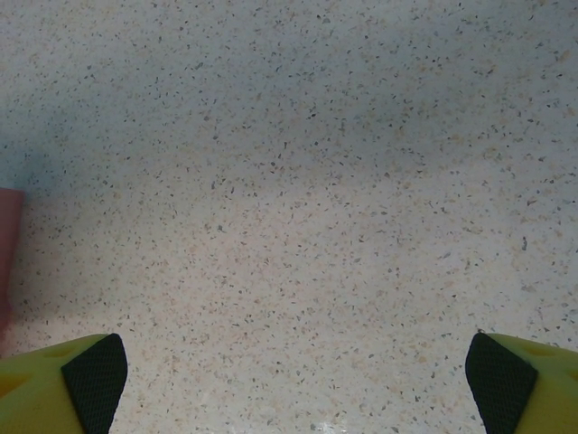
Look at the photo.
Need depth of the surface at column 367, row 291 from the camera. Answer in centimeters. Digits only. 22.2
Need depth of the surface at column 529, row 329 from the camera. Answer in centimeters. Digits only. 19.6
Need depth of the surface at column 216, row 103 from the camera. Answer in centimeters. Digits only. 26.6
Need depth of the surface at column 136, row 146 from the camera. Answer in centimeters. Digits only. 28.1
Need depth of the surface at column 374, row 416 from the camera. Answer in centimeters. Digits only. 21.3
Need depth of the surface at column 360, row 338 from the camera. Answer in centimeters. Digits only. 22.0
